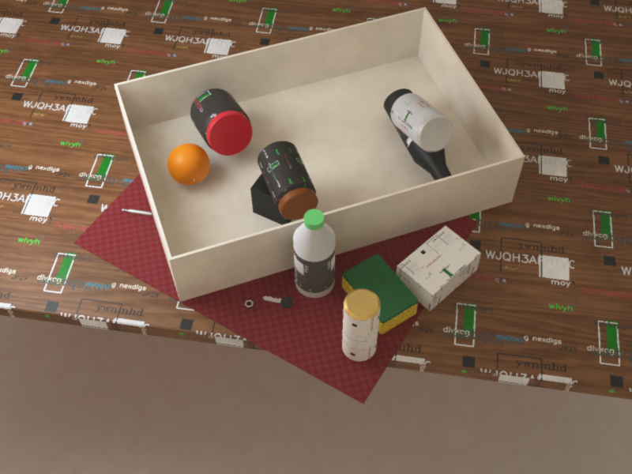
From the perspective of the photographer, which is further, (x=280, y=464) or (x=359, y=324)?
(x=280, y=464)

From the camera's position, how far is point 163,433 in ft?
6.31

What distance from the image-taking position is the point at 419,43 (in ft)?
5.54

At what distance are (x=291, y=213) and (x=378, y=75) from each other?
1.485 feet

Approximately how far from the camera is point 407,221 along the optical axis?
1.43 meters

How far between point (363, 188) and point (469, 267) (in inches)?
9.95

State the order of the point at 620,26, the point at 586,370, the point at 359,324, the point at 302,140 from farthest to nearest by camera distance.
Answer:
1. the point at 620,26
2. the point at 302,140
3. the point at 586,370
4. the point at 359,324

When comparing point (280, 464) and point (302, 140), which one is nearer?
point (302, 140)

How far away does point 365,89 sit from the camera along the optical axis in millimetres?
1660

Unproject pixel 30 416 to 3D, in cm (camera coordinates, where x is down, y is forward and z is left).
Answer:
(41.0, 194.8, 65.2)

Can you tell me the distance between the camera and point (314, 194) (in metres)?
1.35

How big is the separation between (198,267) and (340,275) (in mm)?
238

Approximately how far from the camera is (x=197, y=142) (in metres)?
1.58

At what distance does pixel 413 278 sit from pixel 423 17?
1.861 feet

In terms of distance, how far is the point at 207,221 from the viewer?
1475 millimetres

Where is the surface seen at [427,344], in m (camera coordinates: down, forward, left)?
(0.169, 1.336, -0.175)

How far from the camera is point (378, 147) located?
1572mm

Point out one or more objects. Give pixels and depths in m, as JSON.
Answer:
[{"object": "bottle", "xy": [314, 255], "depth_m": 1.288}, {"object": "can", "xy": [422, 122], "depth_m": 1.393}, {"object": "box", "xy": [438, 267], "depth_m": 1.360}]
